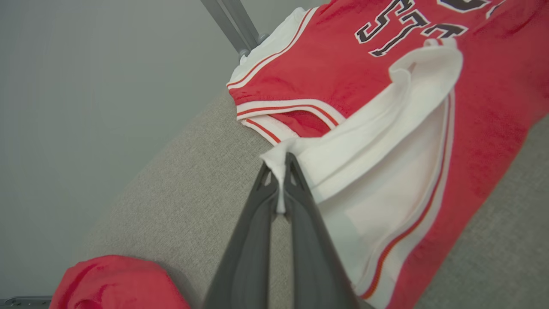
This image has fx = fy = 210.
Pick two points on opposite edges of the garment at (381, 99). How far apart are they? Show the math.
Actual size: about 22.9 cm
Endpoints: (296, 40), (498, 180)
Apparent size = sqrt((498 - 296)^2 + (180 - 40)^2) = 246 px
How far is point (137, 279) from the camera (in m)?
0.168
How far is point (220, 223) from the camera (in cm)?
18.4
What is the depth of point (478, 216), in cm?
11.4
